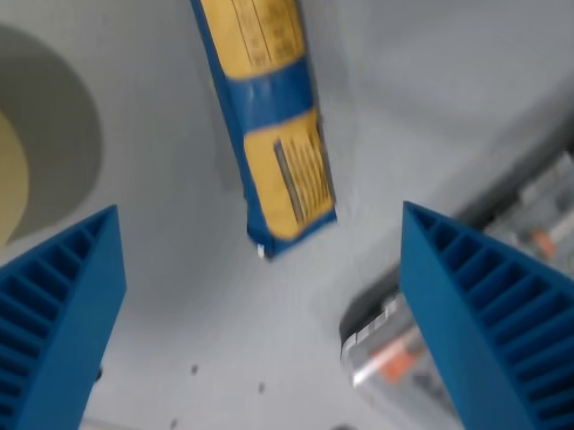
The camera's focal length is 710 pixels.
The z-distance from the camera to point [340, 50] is 30 cm.
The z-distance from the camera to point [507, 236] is 32 cm.
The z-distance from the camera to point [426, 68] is 30 cm.
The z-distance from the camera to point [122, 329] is 35 cm.
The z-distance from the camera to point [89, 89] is 30 cm.
